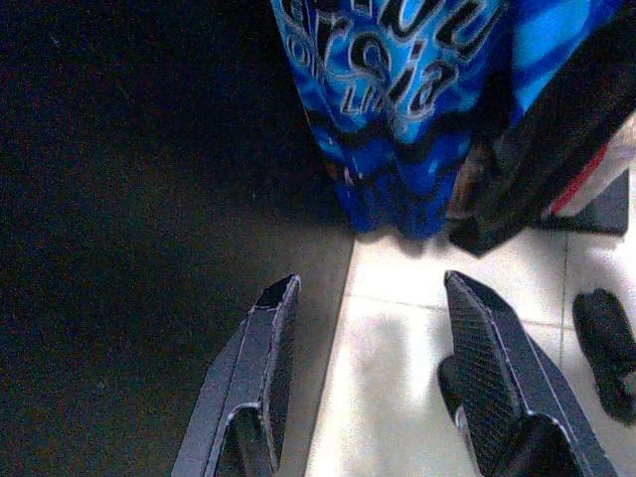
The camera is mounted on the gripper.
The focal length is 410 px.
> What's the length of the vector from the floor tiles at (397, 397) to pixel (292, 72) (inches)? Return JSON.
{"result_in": 20.7}
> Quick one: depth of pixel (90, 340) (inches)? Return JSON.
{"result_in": 8.1}
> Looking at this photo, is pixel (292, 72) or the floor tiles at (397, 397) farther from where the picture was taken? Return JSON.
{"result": "floor tiles at (397, 397)"}
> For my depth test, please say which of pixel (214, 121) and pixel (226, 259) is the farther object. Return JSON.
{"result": "pixel (226, 259)"}
